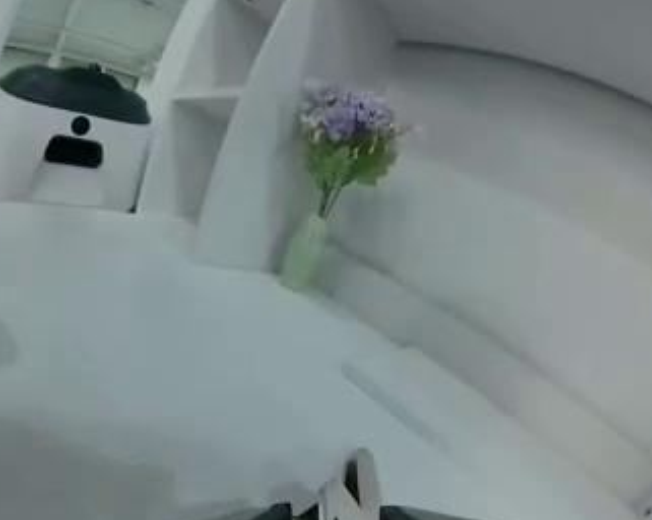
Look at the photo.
Can you estimate how far point (541,155) is from point (531,445)? (Unit: centimetres) Around 41.4 centimetres
If you measured from the camera, would point (531,445) or point (157,238) be closer? Point (531,445)
Could you work out the distance between point (122,441) and point (157,238)? (Unit: centimetres) Around 44.5 centimetres
How far is point (122,441) from me, looking through this camera? (Unit: centimetres) Around 13.2 centimetres
please estimate depth for point (68,185)
(Unit: centimetres) Around 79.7 centimetres
